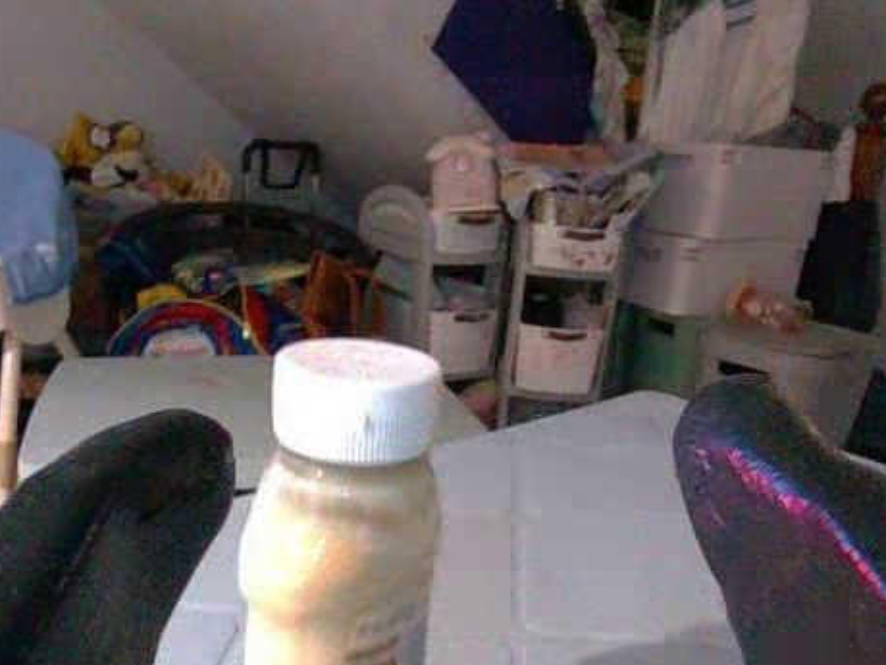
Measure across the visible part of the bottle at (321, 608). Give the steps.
Real size ≈ 4.4 cm
Endpoints: (245, 603), (427, 616)
Size in pixels = sqrt((427 - 245)^2 + (616 - 603)^2) = 182 px
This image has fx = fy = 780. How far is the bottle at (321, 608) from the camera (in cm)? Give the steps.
Depth = focal length * real size / size in pixels = 780 * 4.4 / 182 = 18.9 cm
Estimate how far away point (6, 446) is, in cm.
134.1
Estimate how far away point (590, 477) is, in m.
0.479
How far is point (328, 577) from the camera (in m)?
0.170
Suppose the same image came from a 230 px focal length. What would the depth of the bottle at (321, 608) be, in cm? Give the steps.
Depth = focal length * real size / size in pixels = 230 * 4.4 / 182 = 5.6 cm
